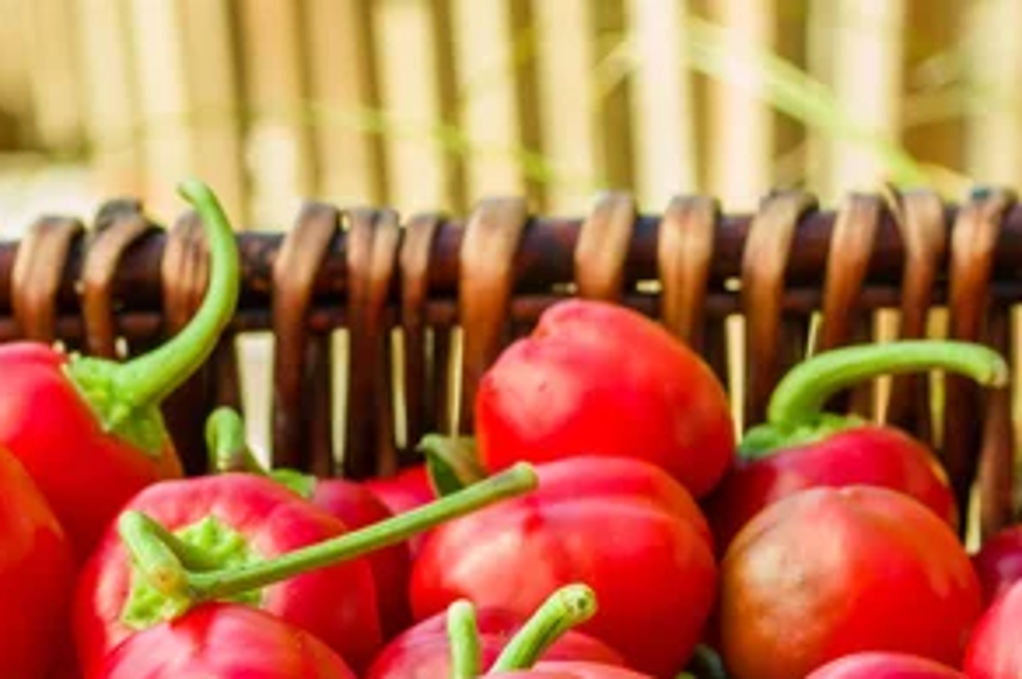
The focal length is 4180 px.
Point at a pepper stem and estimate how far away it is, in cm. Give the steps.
Position in the image: (299, 561)
Endpoints: (145, 579), (537, 484)
Apparent size = √((537 - 145)² + (579 - 484)²) = 403 px
Actual size ≈ 5.0 cm
Distance = focal length · actual size / apparent size = 4180 · 5.0 / 403 = 51.9 cm
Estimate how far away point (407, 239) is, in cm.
64.3
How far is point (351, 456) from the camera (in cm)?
65.8
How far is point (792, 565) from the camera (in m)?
0.567
